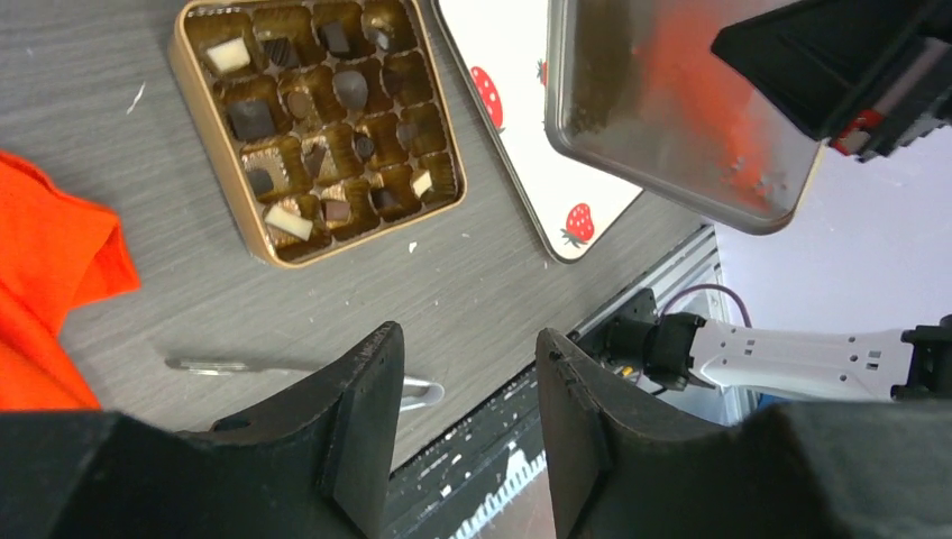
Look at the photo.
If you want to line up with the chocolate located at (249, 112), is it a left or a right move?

It's left for the chocolate located at (249, 112).

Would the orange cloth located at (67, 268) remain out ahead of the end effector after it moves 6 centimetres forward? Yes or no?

yes

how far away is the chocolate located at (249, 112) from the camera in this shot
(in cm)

The chocolate located at (249, 112) sits about 34.9 centimetres away.

